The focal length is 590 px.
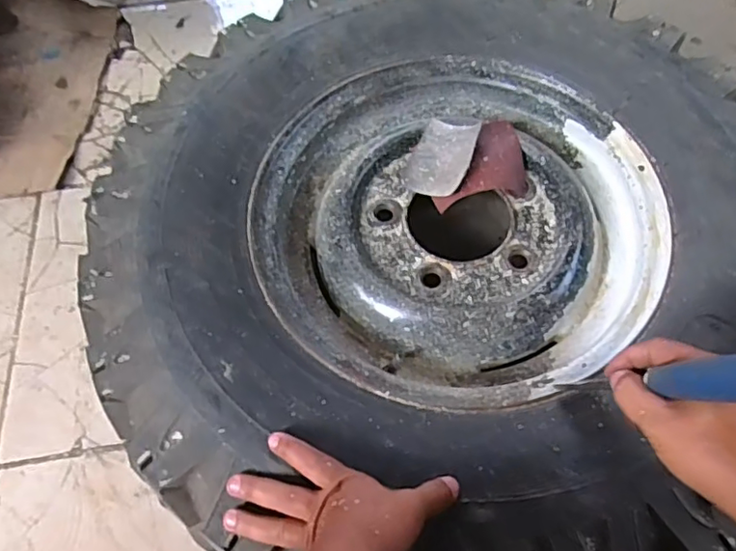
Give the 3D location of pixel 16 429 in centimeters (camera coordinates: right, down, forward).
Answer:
(-41.1, 18.1, 72.6)

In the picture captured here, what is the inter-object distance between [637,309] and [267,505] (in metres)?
0.387

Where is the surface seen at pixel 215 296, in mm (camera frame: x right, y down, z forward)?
(-141, 20, 564)

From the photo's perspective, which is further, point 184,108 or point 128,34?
point 128,34

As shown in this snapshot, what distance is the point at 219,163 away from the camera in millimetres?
640

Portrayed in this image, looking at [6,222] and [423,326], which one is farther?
[6,222]

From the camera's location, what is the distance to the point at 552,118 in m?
0.716

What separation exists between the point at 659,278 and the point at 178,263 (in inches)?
18.57

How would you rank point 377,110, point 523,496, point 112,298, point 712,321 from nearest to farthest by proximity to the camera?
point 523,496 → point 712,321 → point 112,298 → point 377,110

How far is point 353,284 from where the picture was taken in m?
0.615

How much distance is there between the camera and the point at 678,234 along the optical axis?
59.4 centimetres

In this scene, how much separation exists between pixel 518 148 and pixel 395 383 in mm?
309

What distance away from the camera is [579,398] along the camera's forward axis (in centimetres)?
50.7

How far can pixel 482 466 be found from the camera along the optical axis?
1.554ft

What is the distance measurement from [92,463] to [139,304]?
0.257 meters

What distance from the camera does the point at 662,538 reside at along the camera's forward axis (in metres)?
0.452

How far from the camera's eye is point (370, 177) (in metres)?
0.684

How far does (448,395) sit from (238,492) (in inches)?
7.75

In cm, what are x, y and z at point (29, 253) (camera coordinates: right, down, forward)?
(-46.3, -3.0, 84.6)

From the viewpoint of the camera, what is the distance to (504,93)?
2.397ft

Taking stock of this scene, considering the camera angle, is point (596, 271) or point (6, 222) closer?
point (596, 271)

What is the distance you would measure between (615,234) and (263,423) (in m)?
0.435

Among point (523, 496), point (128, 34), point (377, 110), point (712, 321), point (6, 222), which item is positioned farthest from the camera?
point (128, 34)
